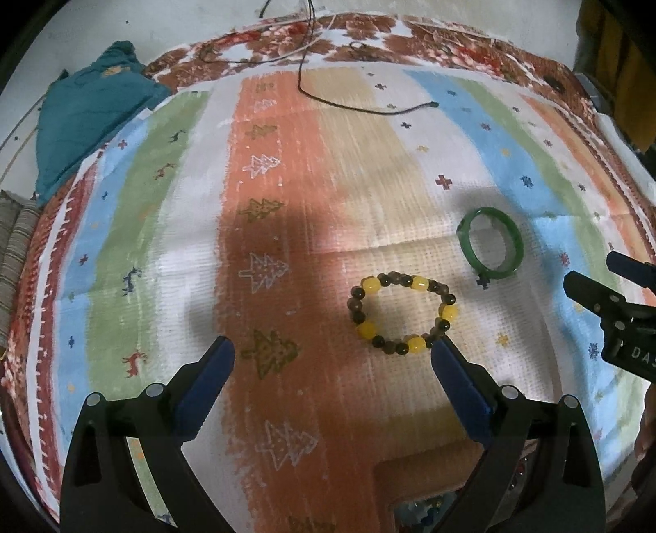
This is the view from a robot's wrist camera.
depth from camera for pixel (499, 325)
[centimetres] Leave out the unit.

18.2

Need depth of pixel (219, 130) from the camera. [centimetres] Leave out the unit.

28.6

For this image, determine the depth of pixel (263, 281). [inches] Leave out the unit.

7.8

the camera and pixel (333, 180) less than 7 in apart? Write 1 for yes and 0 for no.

0

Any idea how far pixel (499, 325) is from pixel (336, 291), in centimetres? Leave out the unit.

14.7

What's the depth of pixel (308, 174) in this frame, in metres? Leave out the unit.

0.248

